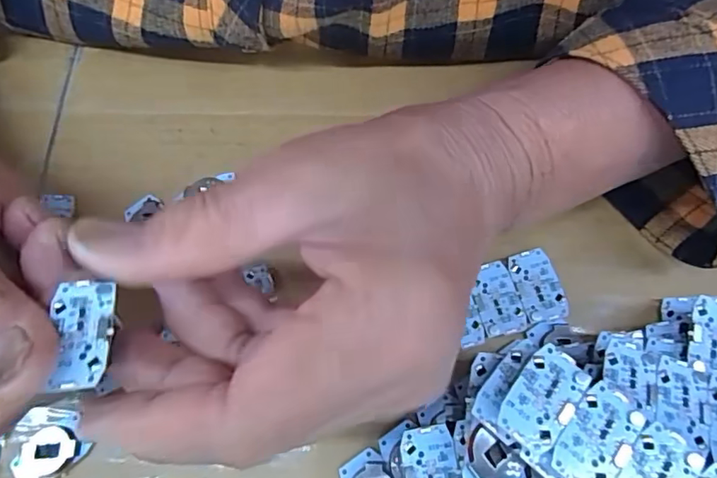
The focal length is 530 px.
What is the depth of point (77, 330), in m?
0.145
